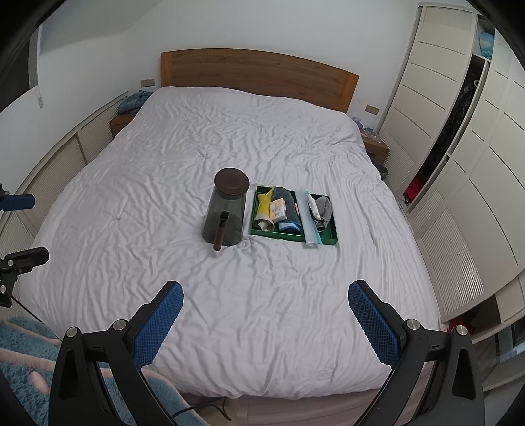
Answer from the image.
Trimming one side off the image so that the blue cloth at x=134, y=102 stays in, which side goes, the left or right?
Options: left | right
right
Would rotating the camera to the left push the blue cloth at x=134, y=102 further from the centre of view?
Options: no | yes
no
